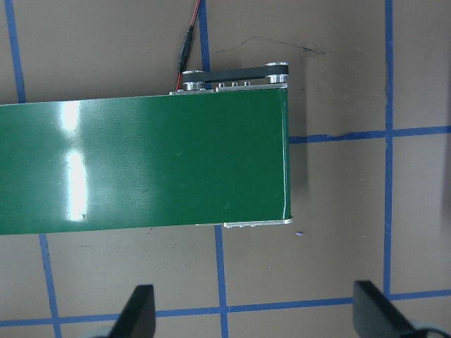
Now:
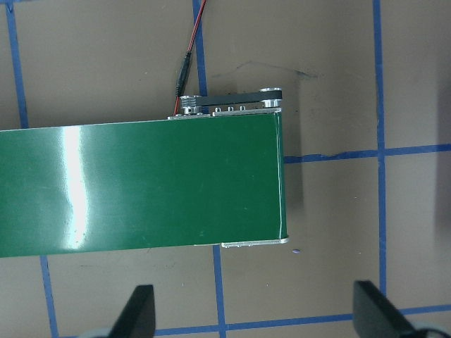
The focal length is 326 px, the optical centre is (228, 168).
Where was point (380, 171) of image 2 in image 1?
[388, 152]
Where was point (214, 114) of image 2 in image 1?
[218, 89]
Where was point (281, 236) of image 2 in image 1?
[285, 217]
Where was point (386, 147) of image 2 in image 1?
[394, 128]
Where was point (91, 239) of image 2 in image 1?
[92, 217]
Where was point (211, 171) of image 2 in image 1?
[214, 149]
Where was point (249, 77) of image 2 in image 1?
[254, 53]
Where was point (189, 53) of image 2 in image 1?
[192, 27]
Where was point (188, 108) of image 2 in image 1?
[190, 84]
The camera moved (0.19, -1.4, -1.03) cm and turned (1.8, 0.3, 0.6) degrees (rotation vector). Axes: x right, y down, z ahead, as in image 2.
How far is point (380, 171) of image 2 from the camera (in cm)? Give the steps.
Match in image 1: (388, 152)
Lens distortion: small
With the camera's turn undone = (388, 152) rotated by (-1.8, -0.3, -0.6) degrees = (386, 161)
Shift in y = 161 - 171 = -10 px
Pixels from centre = 161 - 168 = -7 px
Depth = (focal length * move down - pixels from centre * move ahead) / shift = (326 * (-1.4) - (-7) * (-1.03)) / (-10) = (-456.4 - 7.21) / (-10) = -463.61 / (-10) = 46.4 cm
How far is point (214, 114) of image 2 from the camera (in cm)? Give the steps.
Match in image 1: (218, 89)
Lens distortion: small
With the camera's turn undone = (218, 89) rotated by (-1.8, -0.3, -0.6) degrees = (216, 100)
Shift in y = 100 - 114 = -14 px
Pixels from centre = 100 - 168 = -68 px
Depth = (focal length * move down - pixels from centre * move ahead) / shift = (326 * (-1.4) - (-68) * (-1.03)) / (-14) = (-456.4 - 70.04) / (-14) = -526.44 / (-14) = 37.6 cm
